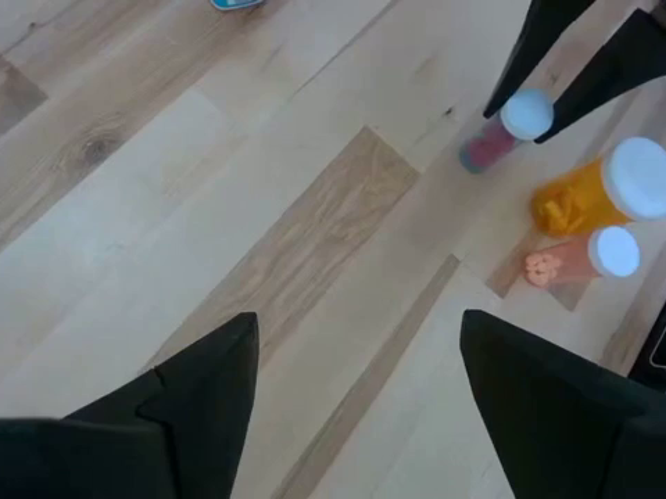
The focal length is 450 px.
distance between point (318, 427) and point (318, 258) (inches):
4
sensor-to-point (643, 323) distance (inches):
12
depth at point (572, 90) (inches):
9
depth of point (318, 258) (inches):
10
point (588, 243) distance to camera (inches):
9
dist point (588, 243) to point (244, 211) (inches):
7
